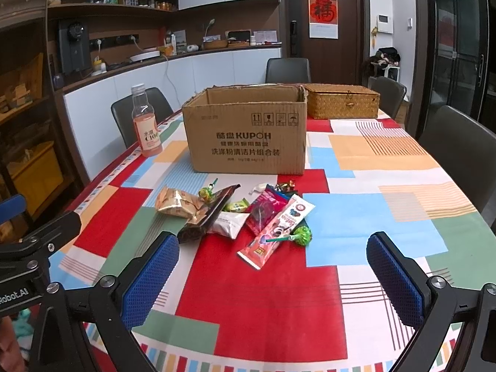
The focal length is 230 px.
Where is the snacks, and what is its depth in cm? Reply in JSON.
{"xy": [240, 215], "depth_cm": 31.6}
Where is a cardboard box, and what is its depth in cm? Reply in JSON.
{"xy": [246, 138], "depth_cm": 41.7}
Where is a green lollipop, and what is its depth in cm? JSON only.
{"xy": [301, 236], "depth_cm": 29.0}
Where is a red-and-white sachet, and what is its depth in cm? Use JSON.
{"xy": [275, 232], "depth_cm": 30.1}
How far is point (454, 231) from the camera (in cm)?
28.3
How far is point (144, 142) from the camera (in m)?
0.54
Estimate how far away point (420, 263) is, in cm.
24.6
